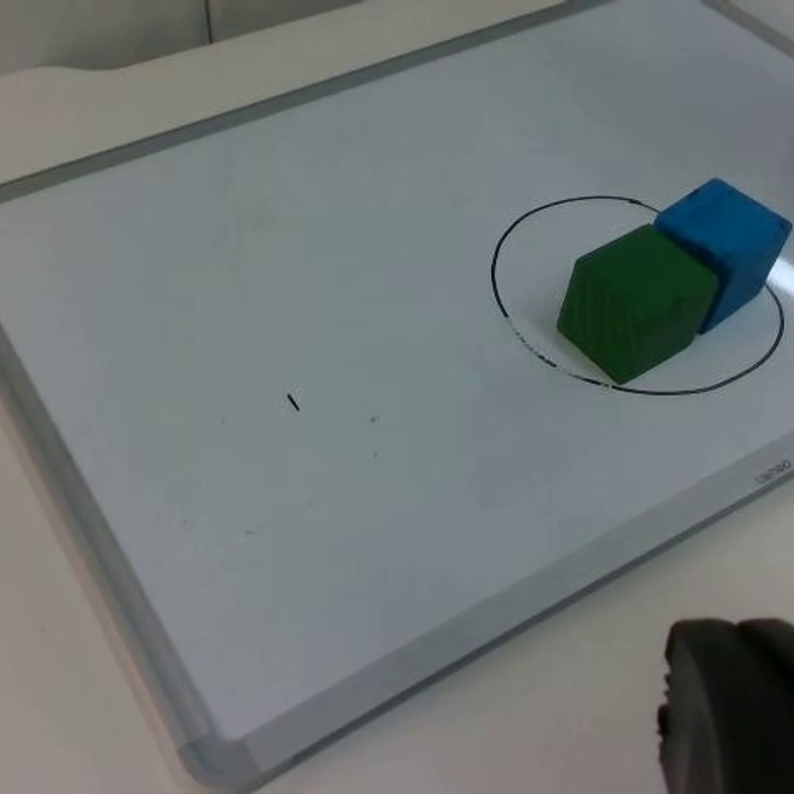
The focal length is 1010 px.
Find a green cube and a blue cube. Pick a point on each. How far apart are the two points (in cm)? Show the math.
Green cube: pixel (639, 296), depth ≈ 48.0 cm
Blue cube: pixel (723, 227), depth ≈ 51.0 cm
Offset in the image plane ≈ 6.3 cm
Depth offset = 51.0 − 48.0 = 3.0 cm
Total distance = √(offset in the image plane² + depth offset²) = √(6.3² + 3.0²) = 7.0 cm
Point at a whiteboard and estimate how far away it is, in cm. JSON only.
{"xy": [326, 480], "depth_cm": 47.3}
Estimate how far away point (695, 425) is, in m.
0.50
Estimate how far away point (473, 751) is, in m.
0.39
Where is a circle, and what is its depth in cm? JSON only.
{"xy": [728, 354], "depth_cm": 52.6}
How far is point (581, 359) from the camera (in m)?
0.52
